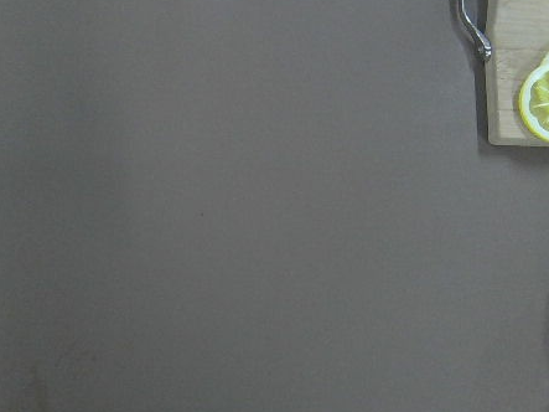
please estimate depth for the point at (203, 60)
Answer in inches. Digits only.
15.9
Tell me the distance from the viewpoint to the point at (456, 176). Answer in inches. Digits only.
15.8
If I drew a straight line from the point at (103, 155) to the point at (306, 72), how long would it be, in inches? Digits only.
6.0
What's the straight distance from the point at (289, 308) over to the point at (148, 333), in inches? Digits only.
3.7
If you stretched a string from the point at (268, 309) straight to the point at (203, 60), how long would it be, in inches? Digits only.
7.0
